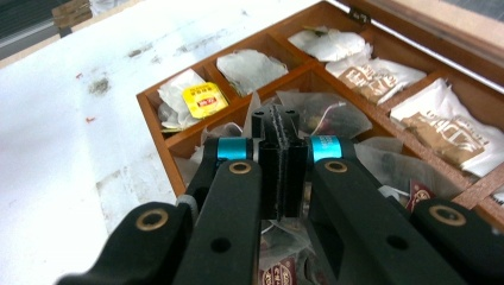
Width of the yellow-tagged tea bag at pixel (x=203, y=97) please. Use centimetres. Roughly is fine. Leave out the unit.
3
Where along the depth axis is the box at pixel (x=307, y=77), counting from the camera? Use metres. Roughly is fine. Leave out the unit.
0.19
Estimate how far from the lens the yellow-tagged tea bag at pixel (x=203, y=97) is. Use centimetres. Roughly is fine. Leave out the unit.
19
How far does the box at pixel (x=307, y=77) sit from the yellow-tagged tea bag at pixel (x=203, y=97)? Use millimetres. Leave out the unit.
79
